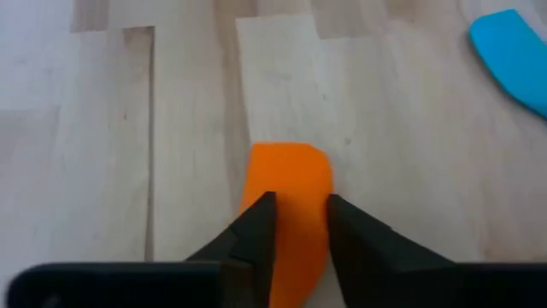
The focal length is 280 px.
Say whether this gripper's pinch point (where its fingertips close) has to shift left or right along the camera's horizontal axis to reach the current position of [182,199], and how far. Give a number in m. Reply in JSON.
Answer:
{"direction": "left", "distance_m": 0.046}

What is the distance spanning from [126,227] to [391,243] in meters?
0.090

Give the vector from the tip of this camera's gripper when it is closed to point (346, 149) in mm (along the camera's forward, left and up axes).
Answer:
(5, -19, 22)

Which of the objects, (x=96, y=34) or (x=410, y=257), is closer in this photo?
(x=410, y=257)

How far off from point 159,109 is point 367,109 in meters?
0.089

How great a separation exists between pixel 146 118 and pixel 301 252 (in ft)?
0.268

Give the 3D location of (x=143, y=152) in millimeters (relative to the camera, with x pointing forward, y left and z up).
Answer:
(110, 53, 2)

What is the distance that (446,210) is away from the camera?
0.108 meters

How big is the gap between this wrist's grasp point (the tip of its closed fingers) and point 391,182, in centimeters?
3.7

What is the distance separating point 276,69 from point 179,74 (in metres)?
0.043

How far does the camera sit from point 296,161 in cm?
10.2

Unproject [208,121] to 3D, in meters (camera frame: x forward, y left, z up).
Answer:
(0.115, 0.028, 0.015)

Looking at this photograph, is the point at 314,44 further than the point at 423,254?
Yes

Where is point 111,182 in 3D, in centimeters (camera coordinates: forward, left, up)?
(10.6, 6.3, -1.0)

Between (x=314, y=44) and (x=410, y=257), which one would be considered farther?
(x=314, y=44)

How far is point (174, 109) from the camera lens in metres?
0.117

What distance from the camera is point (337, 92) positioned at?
0.402ft

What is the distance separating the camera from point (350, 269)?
7.9 cm

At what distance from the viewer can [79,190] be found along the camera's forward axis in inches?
4.11

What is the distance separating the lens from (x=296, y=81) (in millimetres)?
123

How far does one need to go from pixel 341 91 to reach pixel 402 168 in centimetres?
4.2

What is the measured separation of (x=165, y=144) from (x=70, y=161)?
37mm

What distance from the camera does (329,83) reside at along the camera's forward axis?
12.4cm

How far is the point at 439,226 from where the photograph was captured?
0.348 ft
